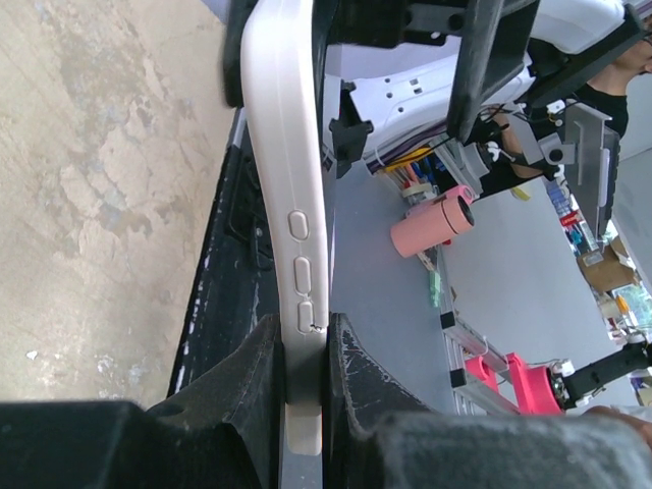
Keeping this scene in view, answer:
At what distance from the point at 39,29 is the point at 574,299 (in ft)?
8.945

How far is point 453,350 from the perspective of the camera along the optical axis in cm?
82.3

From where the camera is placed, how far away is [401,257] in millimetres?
800

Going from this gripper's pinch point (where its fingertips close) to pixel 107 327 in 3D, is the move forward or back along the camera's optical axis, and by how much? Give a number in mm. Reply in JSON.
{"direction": "forward", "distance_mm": 166}

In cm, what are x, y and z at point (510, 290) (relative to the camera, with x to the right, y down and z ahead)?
(114.2, 28.6, 267.7)

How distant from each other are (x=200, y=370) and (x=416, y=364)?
41.0 cm

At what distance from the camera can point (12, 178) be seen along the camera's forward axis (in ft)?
0.991

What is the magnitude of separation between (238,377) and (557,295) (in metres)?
2.803

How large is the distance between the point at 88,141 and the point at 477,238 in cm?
278.4

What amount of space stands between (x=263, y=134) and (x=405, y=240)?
0.722m

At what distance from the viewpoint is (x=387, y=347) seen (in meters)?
0.626

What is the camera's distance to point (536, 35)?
0.366 meters

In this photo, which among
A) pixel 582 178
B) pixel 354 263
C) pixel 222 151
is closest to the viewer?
pixel 222 151

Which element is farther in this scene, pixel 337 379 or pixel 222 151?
pixel 222 151

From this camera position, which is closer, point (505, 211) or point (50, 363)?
point (50, 363)

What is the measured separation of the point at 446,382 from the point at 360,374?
721mm

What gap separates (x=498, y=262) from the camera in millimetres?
2758

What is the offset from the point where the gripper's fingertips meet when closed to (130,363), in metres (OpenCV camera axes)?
(-0.136, 0.060, 0.170)

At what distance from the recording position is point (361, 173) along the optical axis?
2.609ft

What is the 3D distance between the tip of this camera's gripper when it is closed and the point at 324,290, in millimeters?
49

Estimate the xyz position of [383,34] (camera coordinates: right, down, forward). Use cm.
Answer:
(2.4, -8.6, 17.9)

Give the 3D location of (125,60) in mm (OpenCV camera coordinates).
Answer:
(-200, -184, 440)

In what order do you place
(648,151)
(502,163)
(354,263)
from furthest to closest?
1. (648,151)
2. (502,163)
3. (354,263)

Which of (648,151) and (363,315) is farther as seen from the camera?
(648,151)

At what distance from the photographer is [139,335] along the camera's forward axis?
13.04 inches

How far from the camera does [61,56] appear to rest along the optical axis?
378 mm

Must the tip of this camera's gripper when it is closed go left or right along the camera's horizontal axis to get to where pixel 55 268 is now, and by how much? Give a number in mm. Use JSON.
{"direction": "left", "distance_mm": 180}
